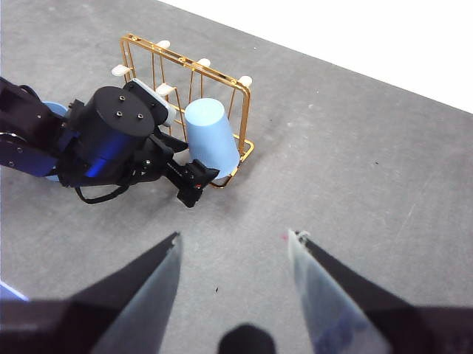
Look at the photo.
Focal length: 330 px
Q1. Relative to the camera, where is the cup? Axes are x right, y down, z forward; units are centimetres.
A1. [-4.3, -5.4, 46.1]

